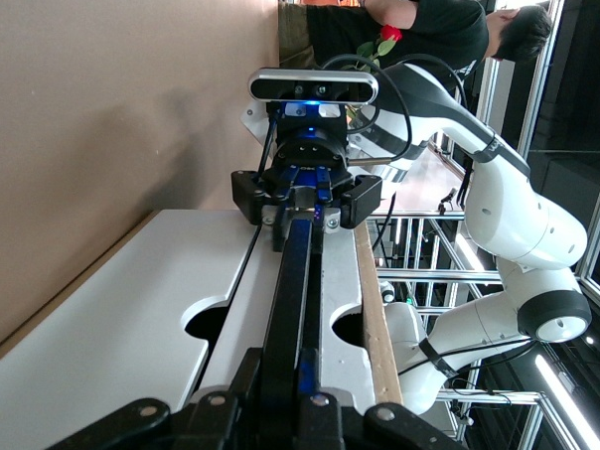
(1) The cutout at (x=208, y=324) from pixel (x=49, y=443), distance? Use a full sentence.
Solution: In the real scene, the cutout at (x=208, y=324) and pixel (x=49, y=443) are separated by 9.7 centimeters, point to point.
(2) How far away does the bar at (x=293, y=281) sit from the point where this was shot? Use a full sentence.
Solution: In camera coordinates, the bar at (x=293, y=281) has a depth of 19.2 centimeters.
